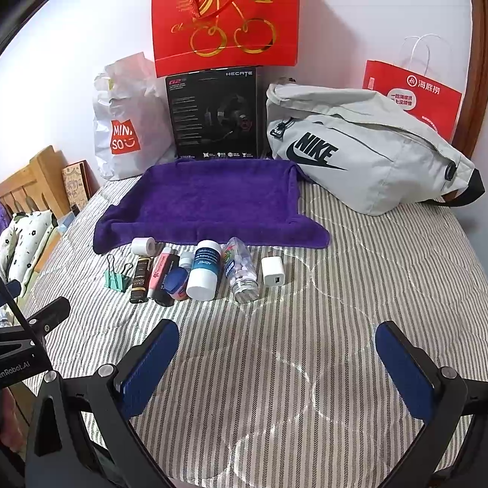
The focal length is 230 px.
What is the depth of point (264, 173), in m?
0.451
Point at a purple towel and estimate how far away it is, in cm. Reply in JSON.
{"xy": [181, 202], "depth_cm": 40.5}
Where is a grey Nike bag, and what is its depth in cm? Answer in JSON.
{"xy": [375, 156], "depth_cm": 31.4}
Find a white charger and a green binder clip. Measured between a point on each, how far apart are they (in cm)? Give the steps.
White charger: pixel (271, 265), depth ≈ 28.7 cm
Green binder clip: pixel (115, 280), depth ≈ 27.4 cm
Gap across the image ≈ 22.9 cm
Depth gap = 28.7 − 27.4 = 1.3 cm
Distance = √(gap across the image² + depth gap²) = √(22.9² + 1.3²) = 22.9 cm
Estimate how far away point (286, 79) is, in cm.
41.4
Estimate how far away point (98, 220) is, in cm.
30.8
